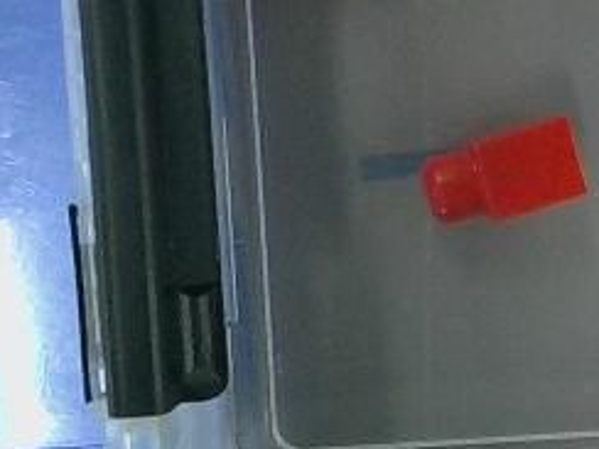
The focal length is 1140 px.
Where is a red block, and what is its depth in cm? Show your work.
Pixel: (521, 170)
Edges: (429, 198), (575, 155)
Apparent size = √((575 − 429)² + (198 − 155)²) = 152 px
True size ≈ 5.7 cm
Distance from the camera = focal length × true size / apparent size = 1140 × 5.7 / 152 = 42.8 cm
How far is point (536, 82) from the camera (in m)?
0.457
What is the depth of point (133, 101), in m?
0.286
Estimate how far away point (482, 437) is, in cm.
46.6
